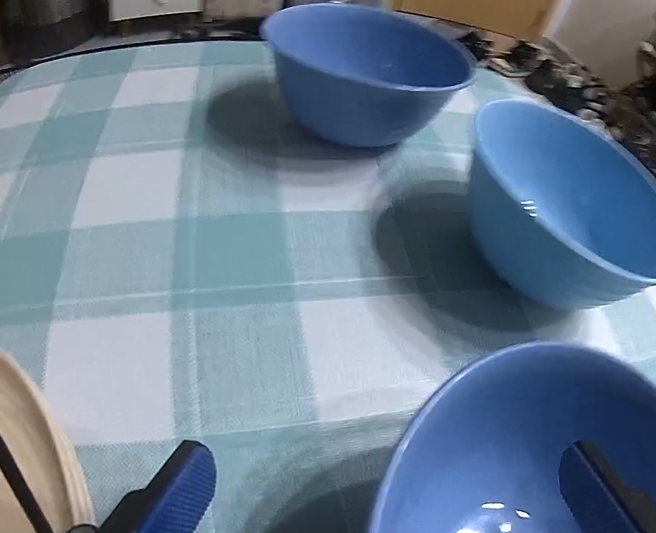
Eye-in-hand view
<question>Compute the depth of the checked tablecloth at 167,248 in camera coordinates. Measure in m. Use a full sentence.</question>
<answer>Along the camera's viewing axis, the checked tablecloth at 167,248 is 0.258 m out.</answer>
<question>depth from camera for the spot at pixel 586,384
Measure in m. Use a full sentence.</question>
<answer>The camera is separated from the spot at pixel 586,384 by 0.154 m.</answer>
<question>Guess how far the spot at pixel 177,103 is from the lens. Measure in m. Use a full sentence.</question>
<answer>From the lens, the spot at pixel 177,103 is about 0.358 m away.</answer>
